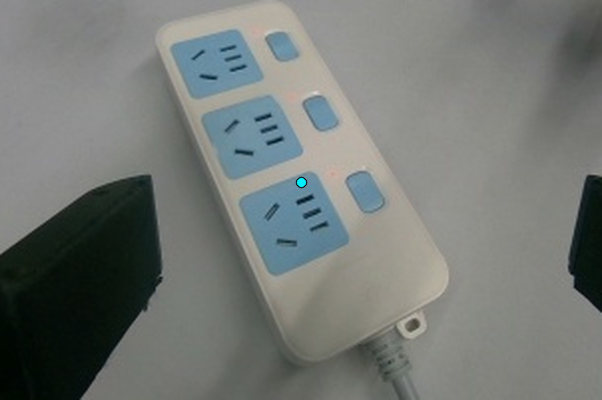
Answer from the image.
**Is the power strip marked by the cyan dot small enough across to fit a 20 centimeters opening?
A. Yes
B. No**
A

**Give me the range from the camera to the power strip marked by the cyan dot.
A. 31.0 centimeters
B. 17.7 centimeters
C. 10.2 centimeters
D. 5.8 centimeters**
B

